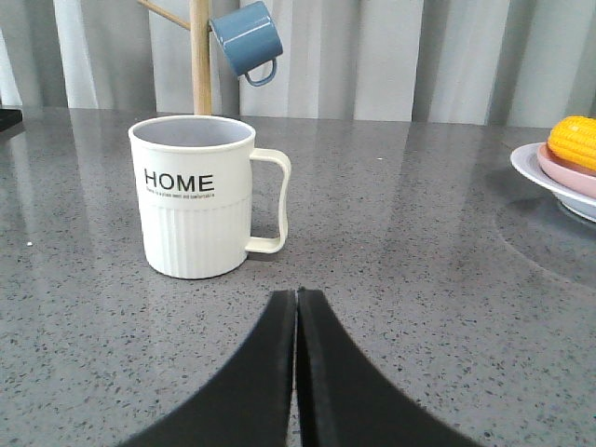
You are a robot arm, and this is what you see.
- camera depth of the spot at (x=453, y=62): 719 mm
- estimated depth of the spot at (x=170, y=423): 61 mm
- viewer distance to the spot at (x=145, y=379): 241 mm
- viewer distance to the spot at (x=519, y=194): 496 mm
- the spot at (x=492, y=262) observed depth: 364 mm
- lens-to-spot at (x=33, y=267) distance: 326 mm
